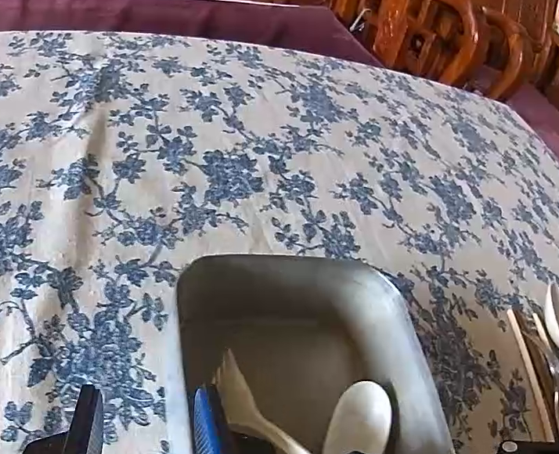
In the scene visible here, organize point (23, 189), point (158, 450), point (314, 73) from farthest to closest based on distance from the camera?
point (314, 73), point (23, 189), point (158, 450)

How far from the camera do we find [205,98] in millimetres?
457

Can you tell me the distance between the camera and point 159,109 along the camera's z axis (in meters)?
0.422

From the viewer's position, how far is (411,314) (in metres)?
0.326

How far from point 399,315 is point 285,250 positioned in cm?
10.8

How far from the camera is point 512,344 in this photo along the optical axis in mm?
341

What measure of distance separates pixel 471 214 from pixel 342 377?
26.3 cm

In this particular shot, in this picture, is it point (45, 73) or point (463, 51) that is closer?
point (45, 73)

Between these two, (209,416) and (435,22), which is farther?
(435,22)

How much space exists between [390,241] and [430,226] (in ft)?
0.195

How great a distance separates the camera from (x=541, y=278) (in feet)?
1.384

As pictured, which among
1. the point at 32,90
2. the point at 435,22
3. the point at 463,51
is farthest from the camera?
the point at 435,22

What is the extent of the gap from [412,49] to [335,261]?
85.0cm

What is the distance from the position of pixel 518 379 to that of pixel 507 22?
78.5 centimetres

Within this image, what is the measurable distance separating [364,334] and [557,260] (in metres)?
0.317

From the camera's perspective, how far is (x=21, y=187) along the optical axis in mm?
300

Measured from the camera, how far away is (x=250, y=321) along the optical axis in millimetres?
267

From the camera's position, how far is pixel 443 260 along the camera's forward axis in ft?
1.260

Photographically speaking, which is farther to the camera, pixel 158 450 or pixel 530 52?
pixel 530 52

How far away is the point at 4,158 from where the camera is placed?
317 mm

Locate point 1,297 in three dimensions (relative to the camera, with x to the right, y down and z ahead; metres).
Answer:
(-0.154, 0.038, 0.234)

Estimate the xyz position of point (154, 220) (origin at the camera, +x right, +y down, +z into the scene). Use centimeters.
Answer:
(-8.3, -0.5, 31.4)

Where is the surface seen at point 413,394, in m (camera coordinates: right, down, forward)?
(0.071, 0.081, 0.228)
